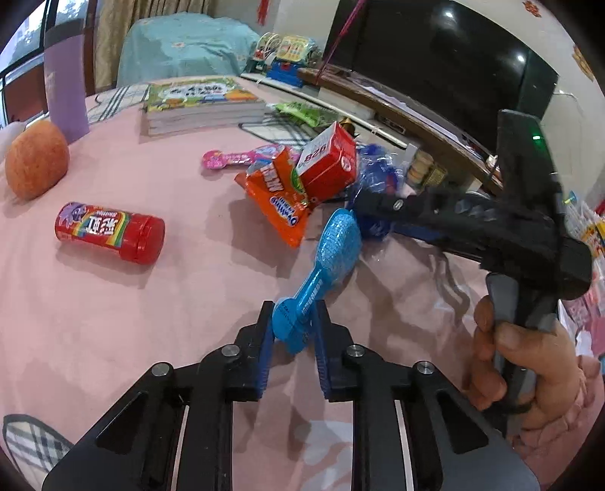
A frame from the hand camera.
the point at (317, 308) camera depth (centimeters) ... 10.6
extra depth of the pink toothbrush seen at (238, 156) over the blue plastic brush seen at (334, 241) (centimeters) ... 8.1
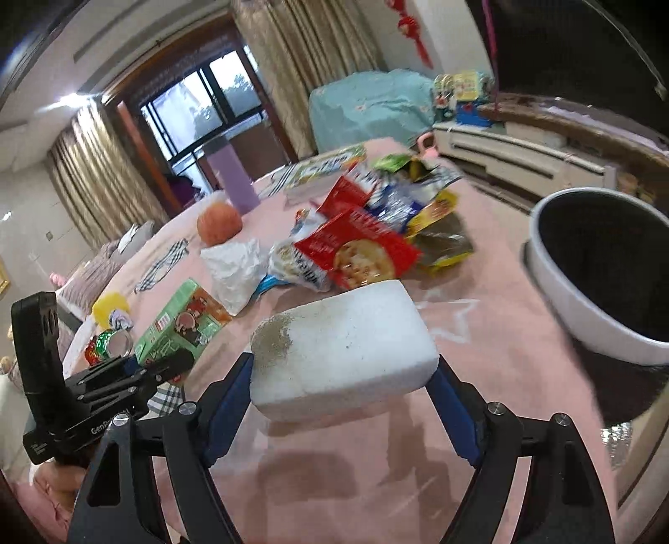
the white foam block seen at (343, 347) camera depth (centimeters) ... 10.1
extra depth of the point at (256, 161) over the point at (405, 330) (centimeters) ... 325.4
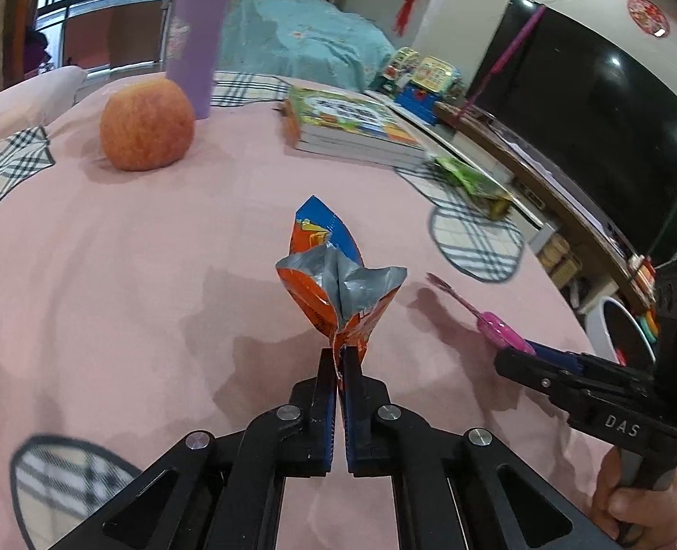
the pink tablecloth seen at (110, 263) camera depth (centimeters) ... 14.0
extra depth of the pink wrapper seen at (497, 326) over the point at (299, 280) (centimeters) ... 5.7
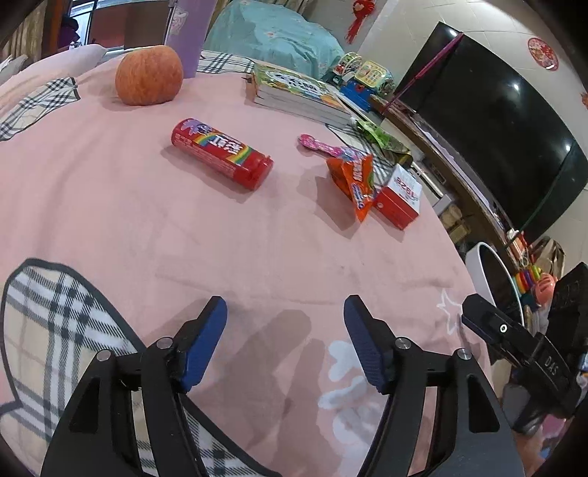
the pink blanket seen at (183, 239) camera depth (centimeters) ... 13.3
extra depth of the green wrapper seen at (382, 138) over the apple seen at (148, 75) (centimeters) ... 15.2
